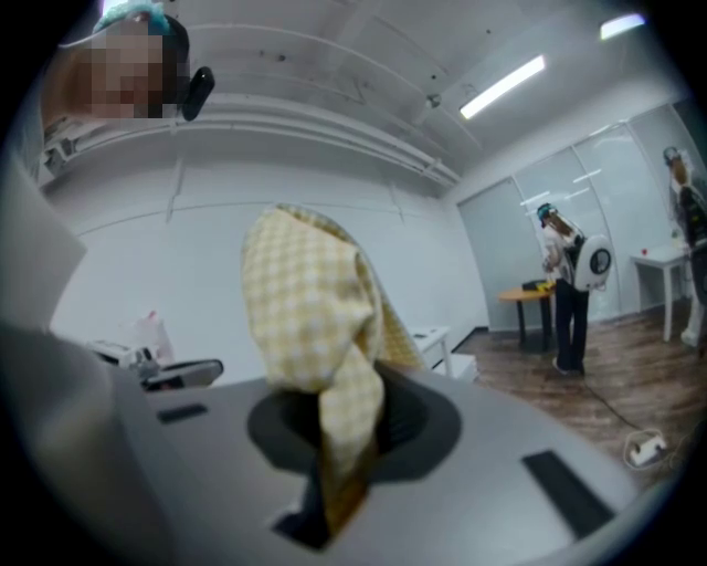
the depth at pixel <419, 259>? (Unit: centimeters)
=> Roughly 216.0 cm
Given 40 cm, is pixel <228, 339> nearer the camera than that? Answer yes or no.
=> No
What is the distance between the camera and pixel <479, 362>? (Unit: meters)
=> Roughly 1.715 m
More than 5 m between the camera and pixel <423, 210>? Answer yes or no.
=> No
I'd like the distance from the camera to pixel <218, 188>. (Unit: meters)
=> Roughly 1.108 m
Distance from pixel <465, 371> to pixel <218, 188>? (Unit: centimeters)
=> Roughly 288.3 cm
